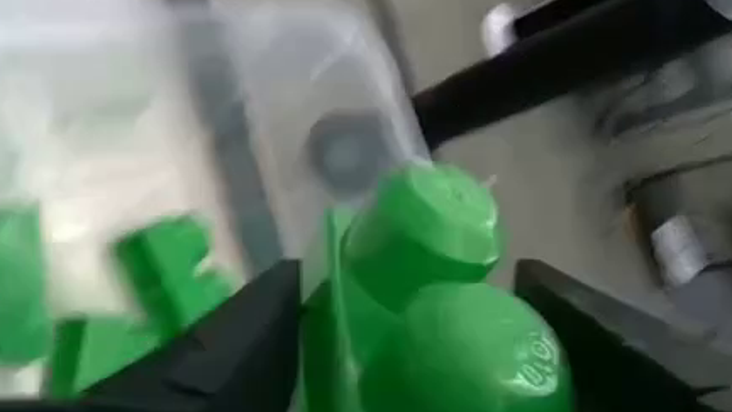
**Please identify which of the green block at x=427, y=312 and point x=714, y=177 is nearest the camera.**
That would be the green block at x=427, y=312.

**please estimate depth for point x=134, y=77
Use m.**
Point x=134, y=77 sits about 0.302 m away.

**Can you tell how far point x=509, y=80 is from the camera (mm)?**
Roughly 1135 mm.

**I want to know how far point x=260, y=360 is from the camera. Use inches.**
2.9 in, roughly.

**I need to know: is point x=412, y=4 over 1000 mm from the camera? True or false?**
true

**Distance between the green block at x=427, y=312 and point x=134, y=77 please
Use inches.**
Around 10.9 in.

